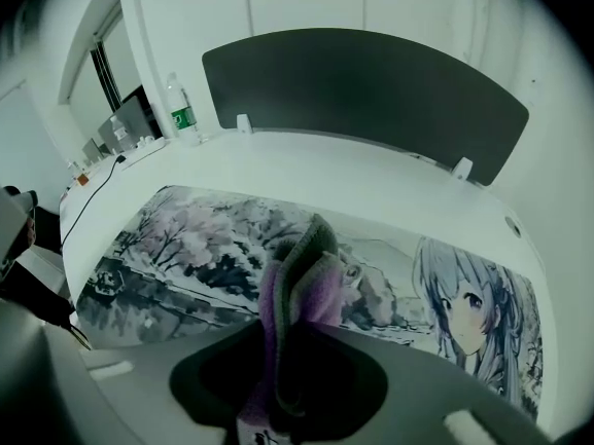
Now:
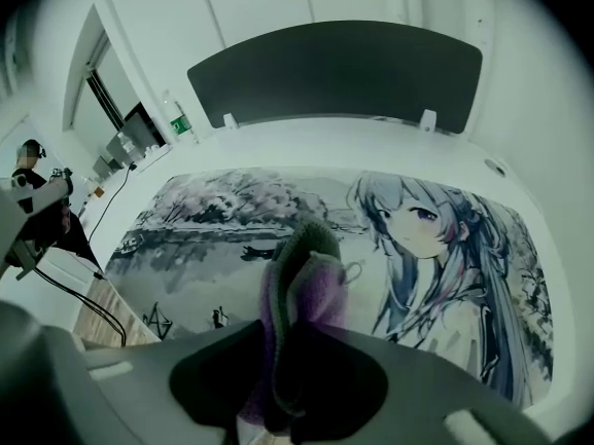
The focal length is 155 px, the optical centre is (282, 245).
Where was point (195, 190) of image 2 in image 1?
[197, 219]
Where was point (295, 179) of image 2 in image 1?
[349, 237]
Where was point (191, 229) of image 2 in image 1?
[197, 295]
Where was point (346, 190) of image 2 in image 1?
[410, 267]
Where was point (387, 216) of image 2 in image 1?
[448, 307]
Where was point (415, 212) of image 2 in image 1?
[468, 299]
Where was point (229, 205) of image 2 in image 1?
[255, 263]
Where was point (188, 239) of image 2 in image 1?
[194, 314]
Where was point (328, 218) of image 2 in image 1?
[398, 309]
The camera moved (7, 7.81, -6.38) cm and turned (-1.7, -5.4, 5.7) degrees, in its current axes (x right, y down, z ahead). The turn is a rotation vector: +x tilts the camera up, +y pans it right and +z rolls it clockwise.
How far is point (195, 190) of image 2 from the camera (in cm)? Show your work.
Match in image 1: (197, 219)
Lens distortion: too large to triangulate
Depth ≈ 27.8 cm
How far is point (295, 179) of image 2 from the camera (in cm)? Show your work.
Match in image 1: (349, 237)
Lens distortion: small
Corrected for the turn = (349, 237) rotated by (1.7, 5.4, -5.7) degrees = (366, 224)
Disparity in x = 366 - 295 = 71 px
Pixels from centre = 366 - 282 = 84 px
Depth = (focal length * move right - pixels from centre * move ahead) / disparity = (155 * 7 - 84 * (-6.38)) / 71 = (1085 - (-535.92)) / 71 = 1620.92 / 71 = 22.8 cm
